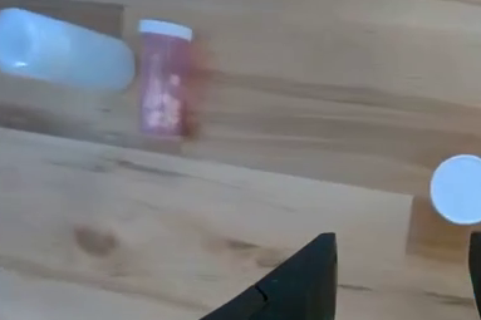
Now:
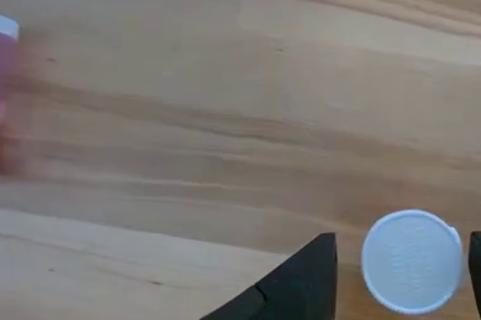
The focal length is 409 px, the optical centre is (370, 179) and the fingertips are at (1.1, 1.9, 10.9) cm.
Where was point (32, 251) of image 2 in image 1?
[208, 187]
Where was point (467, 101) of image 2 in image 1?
out of view
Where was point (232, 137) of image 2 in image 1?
[338, 103]
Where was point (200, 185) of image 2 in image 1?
[315, 139]
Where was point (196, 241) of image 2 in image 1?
[313, 180]
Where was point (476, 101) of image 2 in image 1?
out of view
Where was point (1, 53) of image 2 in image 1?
[182, 51]
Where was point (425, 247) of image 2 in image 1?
[474, 179]
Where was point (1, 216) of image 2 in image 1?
[189, 163]
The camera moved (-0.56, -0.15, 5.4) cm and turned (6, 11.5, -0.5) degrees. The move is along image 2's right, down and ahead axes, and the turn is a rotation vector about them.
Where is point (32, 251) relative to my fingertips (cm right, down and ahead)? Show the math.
Match in image 1: (208, 187)
Lens distortion: small
Without the rotation = (208, 187) rotated by (-6, -11.5, 0.5) degrees = (101, 232)
Disparity in x = 101 − 32 = 69 px
Pixels from centre = 101 − 370 = -269 px
Depth = (focal length × move right − pixels from centre × move ahead) ÷ disparity = (409 × (-0.56) − (-269) × 5.4) ÷ 69 = (-229.04 − (-1452.6)) ÷ 69 = 1223.56 ÷ 69 = 17.7 cm
Right of the camera ≈ -14.9 cm
Down from the camera ≈ 3.2 cm
From the fingertips = (right, down, depth) − fingertips = (-14.9, 3.2, 17.7) − (1.1, 1.9, 10.9) = (-16.0, 1.3, 6.8) cm
Between the fingers? no
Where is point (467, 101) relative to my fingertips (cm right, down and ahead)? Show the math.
Match in image 1: out of view, so can't triangulate
Depth by eye ≈ 17.2 cm
Right of the camera = (x − centre x) × depth ÷ focal length = (467 − 370) × 17.2 ÷ 409 = 4.1 cm
Down from the camera = (y − centre y) × depth ÷ focal length = (101 − 179) × 17.2 ÷ 409 = -3.3 cm
From the fingertips = (right, down, depth) − fingertips = (4.1, -3.3, 17.2) − (1.1, 1.9, 10.9) = (3.0, -5.2, 6.3) cm
Between the fingers? no
